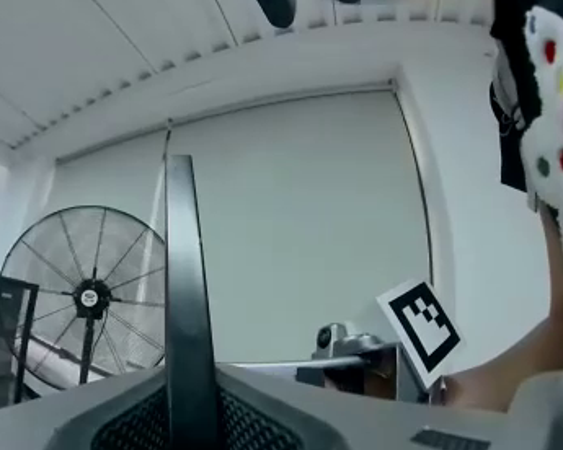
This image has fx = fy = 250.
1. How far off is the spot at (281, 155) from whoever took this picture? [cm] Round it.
170 centimeters.
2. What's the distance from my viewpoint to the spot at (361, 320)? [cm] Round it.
Looks like 131 centimeters.
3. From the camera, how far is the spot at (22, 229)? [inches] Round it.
I'd estimate 67 inches.
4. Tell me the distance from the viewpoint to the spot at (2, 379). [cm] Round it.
It's roughly 66 centimeters from the lens.
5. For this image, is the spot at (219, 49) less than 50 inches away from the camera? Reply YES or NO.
NO.
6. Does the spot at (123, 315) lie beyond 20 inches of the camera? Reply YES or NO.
YES.
